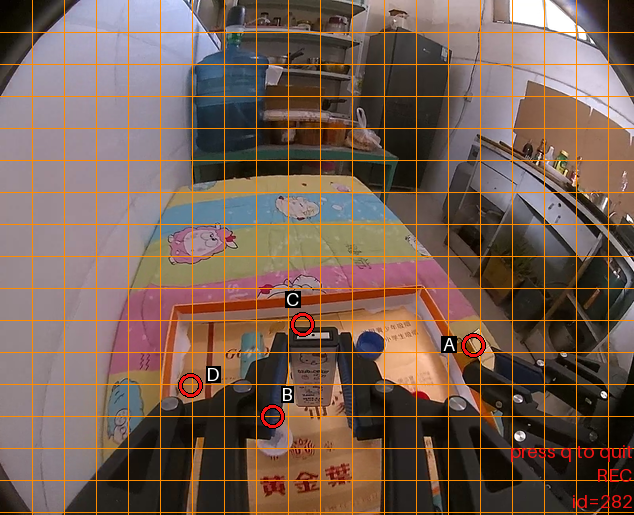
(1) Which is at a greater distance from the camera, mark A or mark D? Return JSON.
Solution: {"result": "mark D"}
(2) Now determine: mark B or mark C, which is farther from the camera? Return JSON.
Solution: {"result": "mark C"}
